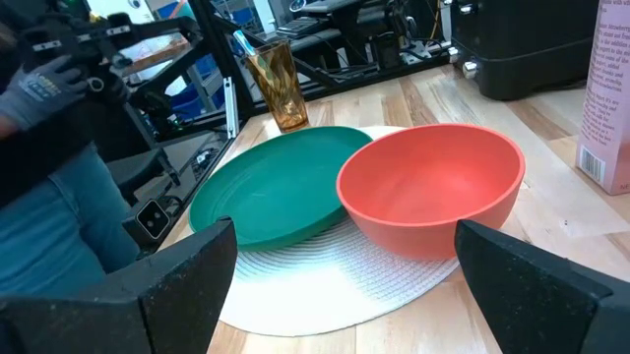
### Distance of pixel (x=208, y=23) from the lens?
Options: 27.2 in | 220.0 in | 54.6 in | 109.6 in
27.2 in

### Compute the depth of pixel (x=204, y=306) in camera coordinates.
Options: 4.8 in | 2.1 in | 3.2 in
3.2 in

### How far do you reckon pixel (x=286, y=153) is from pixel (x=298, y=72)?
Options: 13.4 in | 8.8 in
13.4 in

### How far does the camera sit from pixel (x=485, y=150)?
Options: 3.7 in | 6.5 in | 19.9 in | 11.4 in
11.4 in

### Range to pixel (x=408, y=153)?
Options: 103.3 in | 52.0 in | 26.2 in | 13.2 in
13.2 in

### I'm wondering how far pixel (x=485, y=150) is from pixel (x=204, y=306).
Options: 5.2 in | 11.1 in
11.1 in

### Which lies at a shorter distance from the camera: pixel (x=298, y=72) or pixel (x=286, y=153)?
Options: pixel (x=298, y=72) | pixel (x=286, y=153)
pixel (x=286, y=153)

